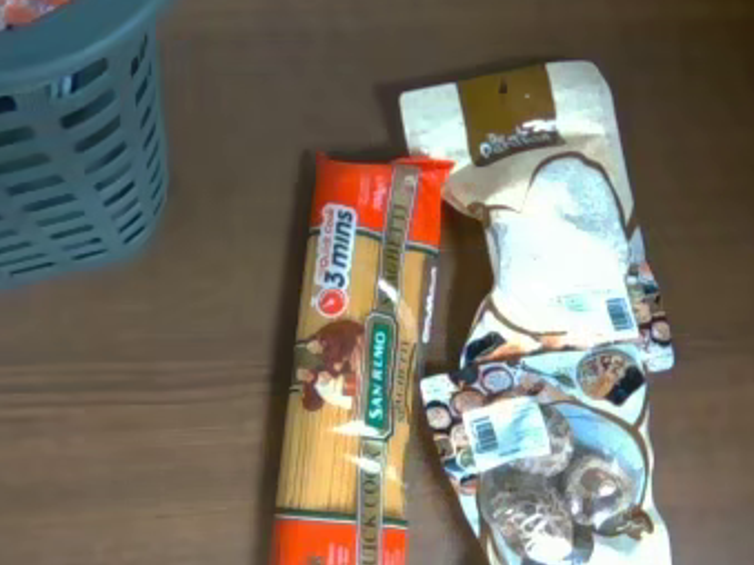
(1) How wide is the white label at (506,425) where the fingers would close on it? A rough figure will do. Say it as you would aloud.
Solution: Five centimetres
